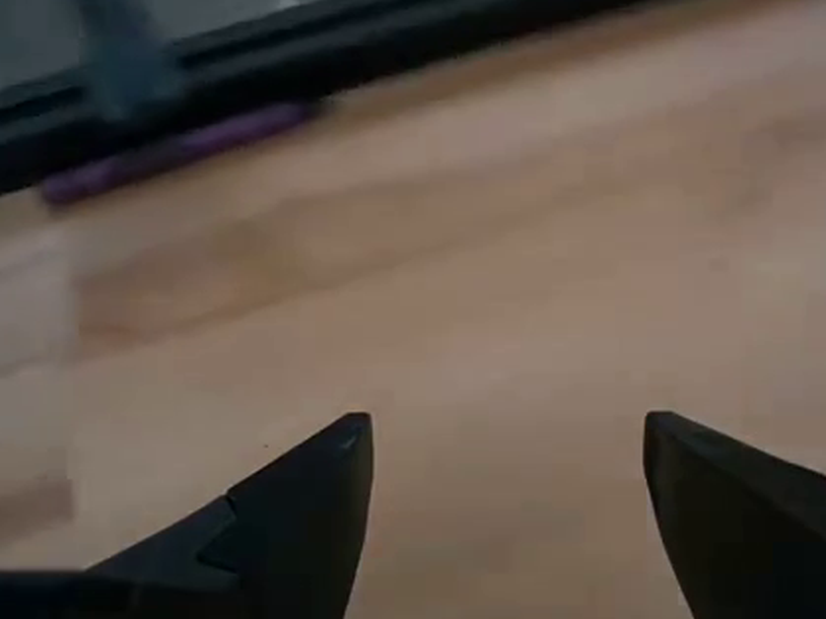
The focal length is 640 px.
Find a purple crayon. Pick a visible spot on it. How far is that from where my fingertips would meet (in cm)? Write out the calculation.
Where the fingertips would meet: pixel (520, 446), depth: about 11.0 cm
Purple crayon: pixel (91, 180), depth: about 19.5 cm
Forward = object depth - fingertip depth = 19.5 - 11.0 = 8.5 cm
Right of the fingertips: about -12.4 cm
Down from the fingertips: about -6.7 cm
Total distance = sqrt(forward^2 + right^2 + down^2) = sqrt(8.5^2 + (-12.4)^2 + (-6.7)^2) = 16.5 cm
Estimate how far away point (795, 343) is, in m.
0.172
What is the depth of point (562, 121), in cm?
20.4
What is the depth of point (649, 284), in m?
0.180
